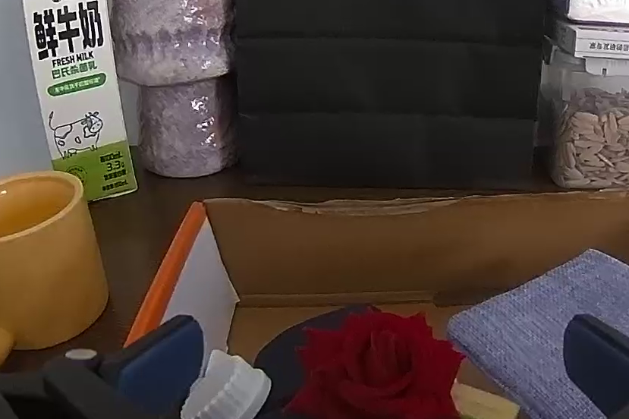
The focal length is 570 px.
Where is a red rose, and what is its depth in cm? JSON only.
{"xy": [381, 377], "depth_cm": 17.4}
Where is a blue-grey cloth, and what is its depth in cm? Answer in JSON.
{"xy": [511, 336], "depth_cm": 21.8}
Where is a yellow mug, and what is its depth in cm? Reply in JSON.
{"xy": [27, 271], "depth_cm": 26.2}
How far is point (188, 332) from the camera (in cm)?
12.4
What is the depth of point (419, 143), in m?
0.484
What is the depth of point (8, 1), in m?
0.549
